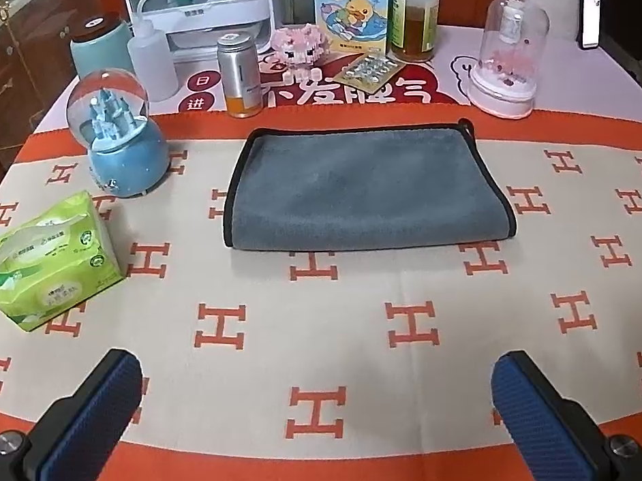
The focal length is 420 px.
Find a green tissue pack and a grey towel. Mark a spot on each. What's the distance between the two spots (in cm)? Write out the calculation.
Green tissue pack: at (55, 261), depth ≈ 35.0 cm
Grey towel: at (384, 187), depth ≈ 44.9 cm
Gap in the image plane ≈ 33.4 cm
Depth gap = 44.9 - 35.0 = 9.9 cm
Total distance = √(gap in the image plane² + depth gap²) = √(33.4² + 9.9²) = 34.8 cm
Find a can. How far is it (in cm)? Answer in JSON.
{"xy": [237, 55], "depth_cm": 49.1}
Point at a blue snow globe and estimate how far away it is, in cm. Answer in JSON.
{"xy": [123, 141], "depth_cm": 42.7}
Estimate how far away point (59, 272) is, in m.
0.35
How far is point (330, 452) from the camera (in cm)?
29.8
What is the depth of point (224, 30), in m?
0.62
